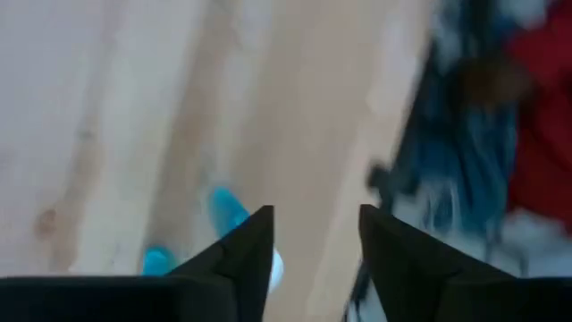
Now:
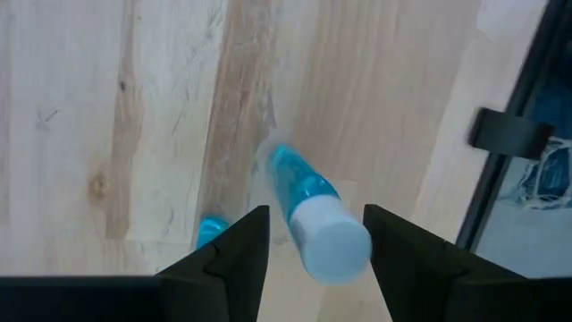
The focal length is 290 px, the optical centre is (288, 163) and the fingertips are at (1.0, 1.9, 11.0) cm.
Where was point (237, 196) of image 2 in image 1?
[180, 230]
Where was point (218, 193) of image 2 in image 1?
[163, 227]
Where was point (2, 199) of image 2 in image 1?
out of view
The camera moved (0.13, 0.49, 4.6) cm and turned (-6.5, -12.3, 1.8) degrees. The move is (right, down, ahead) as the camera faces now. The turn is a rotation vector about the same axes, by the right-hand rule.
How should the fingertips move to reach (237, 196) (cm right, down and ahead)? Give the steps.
In image 1: (180, 230)
Lens distortion: small
Without the rotation = (180, 230) rotated by (6.5, 12.3, -1.8) degrees = (249, 196)
Disparity in x = 249 - 237 = 12 px
Pixels from centre = 249 - 288 = -39 px
Depth = (focal length · move right - pixels from centre · move ahead) / disparity = (290 · 0.13 - (-39) · 4.6) / 12 = (37.7 - (-179.4)) / 12 = 217.1 / 12 = 18.1 cm
Right of the camera = (x - centre x) · depth / focal length = (237 - 288) · 18.1 / 290 = -3.2 cm
Down from the camera = (y - centre y) · depth / focal length = (196 - 163) · 18.1 / 290 = 2.1 cm
From the fingertips = (right, down, depth) - fingertips = (-3.2, 2.1, 18.1) - (1.0, 1.9, 11.0) = (-4.2, 0.2, 7.1) cm
Between the fingers? no
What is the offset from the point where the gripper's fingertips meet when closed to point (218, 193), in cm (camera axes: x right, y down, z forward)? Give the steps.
In image 1: (163, 227)
Lens distortion: small
Without the rotation = (163, 227) rotated by (6.5, 12.3, -1.8) degrees = (234, 193)
Disparity in x = 234 - 218 = 16 px
Pixels from centre = 234 - 288 = -54 px
Depth = (focal length · move right - pixels from centre · move ahead) / disparity = (290 · 0.13 - (-54) · 4.6) / 16 = (37.7 - (-248.4)) / 16 = 286.1 / 16 = 17.9 cm
Right of the camera = (x - centre x) · depth / focal length = (218 - 288) · 17.9 / 290 = -4.3 cm
Down from the camera = (y - centre y) · depth / focal length = (193 - 163) · 17.9 / 290 = 1.9 cm
From the fingertips = (right, down, depth) - fingertips = (-4.3, 1.9, 17.9) - (1.0, 1.9, 11.0) = (-5.3, 0.0, 6.9) cm
Between the fingers? no
